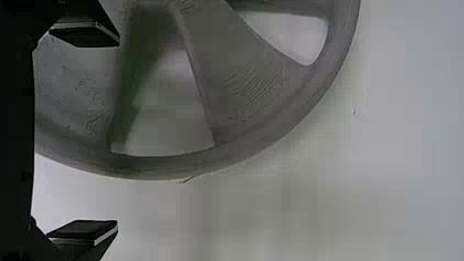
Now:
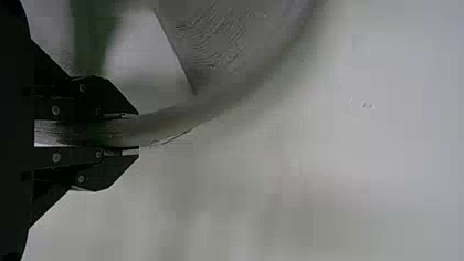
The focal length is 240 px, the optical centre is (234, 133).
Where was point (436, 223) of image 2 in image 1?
[428, 209]
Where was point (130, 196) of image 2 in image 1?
[155, 223]
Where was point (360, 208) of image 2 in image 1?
[360, 205]
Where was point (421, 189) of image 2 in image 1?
[410, 181]
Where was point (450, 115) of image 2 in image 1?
[427, 112]
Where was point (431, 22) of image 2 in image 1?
[400, 32]
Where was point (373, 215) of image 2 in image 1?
[372, 209]
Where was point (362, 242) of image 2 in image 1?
[365, 235]
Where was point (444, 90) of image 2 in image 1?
[419, 90]
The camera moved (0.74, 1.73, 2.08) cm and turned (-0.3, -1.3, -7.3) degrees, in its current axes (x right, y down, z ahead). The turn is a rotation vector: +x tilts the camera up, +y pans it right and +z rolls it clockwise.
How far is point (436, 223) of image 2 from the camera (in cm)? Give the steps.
In image 1: (428, 209)
Lens distortion: small
Corrected for the turn = (428, 209) rotated by (0.3, 1.3, 7.3) degrees = (425, 234)
Disparity in x = 425 - 436 = -11 px
Pixels from centre = 425 - 234 = 191 px
Depth = (focal length * move right - pixels from centre * move ahead) / disparity = (240 * 0.74 - 191 * 2.08) / (-11) = (177.6 - 397.28) / (-11) = -219.68 / (-11) = 20.0 cm
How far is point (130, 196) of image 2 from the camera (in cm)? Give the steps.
In image 1: (155, 223)
Lens distortion: small
Corrected for the turn = (155, 223) rotated by (0.3, 1.3, 7.3) degrees = (151, 211)
Disparity in x = 151 - 130 = 21 px
Pixels from centre = 151 - 234 = -83 px
Depth = (focal length * move right - pixels from centre * move ahead) / disparity = (240 * 0.74 - (-83) * 2.08) / 21 = (177.6 - (-172.64)) / 21 = 350.24 / 21 = 16.7 cm
